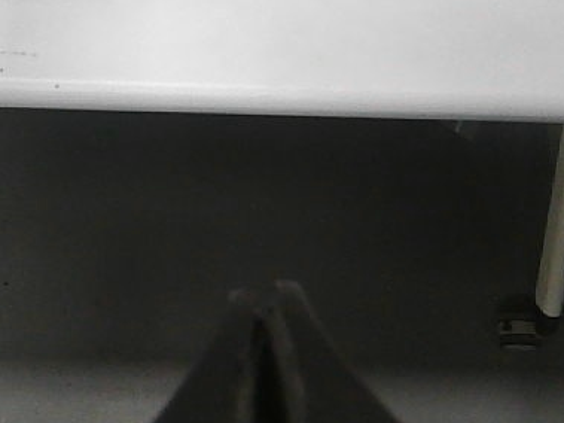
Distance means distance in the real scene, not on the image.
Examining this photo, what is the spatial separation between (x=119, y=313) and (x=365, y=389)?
107.9cm

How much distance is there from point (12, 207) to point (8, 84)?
0.830 meters

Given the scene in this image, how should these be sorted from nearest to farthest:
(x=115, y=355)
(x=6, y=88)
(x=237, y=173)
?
(x=6, y=88)
(x=115, y=355)
(x=237, y=173)

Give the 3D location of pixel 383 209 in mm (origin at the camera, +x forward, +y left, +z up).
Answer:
(1190, -163, 4)

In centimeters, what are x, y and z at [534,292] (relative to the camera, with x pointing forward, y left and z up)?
(114.9, -38.3, -12.1)

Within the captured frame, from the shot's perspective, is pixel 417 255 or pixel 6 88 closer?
pixel 6 88

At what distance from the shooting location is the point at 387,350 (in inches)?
44.17

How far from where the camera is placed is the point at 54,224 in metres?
1.162

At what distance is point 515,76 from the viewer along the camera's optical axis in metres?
0.404

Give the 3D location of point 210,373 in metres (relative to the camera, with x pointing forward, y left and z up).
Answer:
(0.087, 0.008, -0.019)

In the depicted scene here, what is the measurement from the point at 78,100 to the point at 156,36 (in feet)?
0.185

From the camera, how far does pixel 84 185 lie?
3.879 ft

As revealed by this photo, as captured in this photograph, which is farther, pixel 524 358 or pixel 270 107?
pixel 524 358

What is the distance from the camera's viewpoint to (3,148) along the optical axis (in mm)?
1195

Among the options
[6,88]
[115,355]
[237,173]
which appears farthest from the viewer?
[237,173]

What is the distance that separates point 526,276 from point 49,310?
731 millimetres

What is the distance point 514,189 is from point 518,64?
2.756 ft

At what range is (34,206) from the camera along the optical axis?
46.06 inches

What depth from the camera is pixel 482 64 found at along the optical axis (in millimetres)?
405

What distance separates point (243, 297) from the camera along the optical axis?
0.110 metres

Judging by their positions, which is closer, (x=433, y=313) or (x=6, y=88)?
(x=6, y=88)

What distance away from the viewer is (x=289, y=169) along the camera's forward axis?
120.1cm

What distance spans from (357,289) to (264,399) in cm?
107.2
